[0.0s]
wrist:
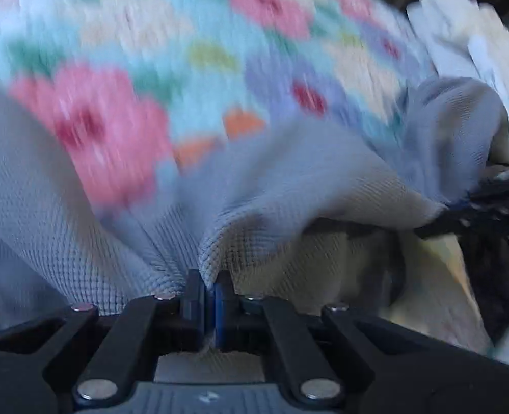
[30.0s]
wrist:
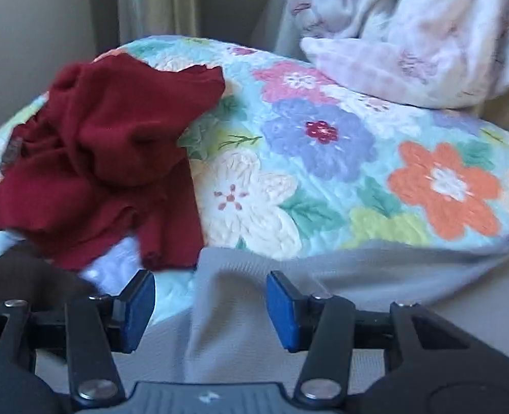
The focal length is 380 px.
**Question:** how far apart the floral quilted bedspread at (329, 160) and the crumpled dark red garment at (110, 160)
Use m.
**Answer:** roughly 0.257 m

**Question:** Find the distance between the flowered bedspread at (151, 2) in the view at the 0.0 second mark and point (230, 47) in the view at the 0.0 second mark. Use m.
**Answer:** roughly 0.121 m

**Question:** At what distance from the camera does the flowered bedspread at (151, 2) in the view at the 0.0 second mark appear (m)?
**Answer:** roughly 0.409 m

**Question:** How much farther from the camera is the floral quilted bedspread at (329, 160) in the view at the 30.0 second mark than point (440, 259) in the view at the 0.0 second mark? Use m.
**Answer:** 0.092 m

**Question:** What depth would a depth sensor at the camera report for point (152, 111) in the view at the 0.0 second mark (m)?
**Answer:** roughly 0.311 m

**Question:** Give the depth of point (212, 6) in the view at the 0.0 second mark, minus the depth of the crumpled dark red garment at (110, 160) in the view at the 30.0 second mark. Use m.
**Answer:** 0.110 m

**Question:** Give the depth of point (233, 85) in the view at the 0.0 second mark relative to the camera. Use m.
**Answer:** roughly 0.371 m

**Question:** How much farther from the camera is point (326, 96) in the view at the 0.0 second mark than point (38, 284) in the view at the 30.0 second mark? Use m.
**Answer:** 0.169 m

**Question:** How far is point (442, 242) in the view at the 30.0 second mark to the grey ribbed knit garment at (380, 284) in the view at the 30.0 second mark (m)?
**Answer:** roughly 0.116 m

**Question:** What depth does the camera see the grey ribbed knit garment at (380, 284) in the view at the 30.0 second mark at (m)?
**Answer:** roughly 0.337 m

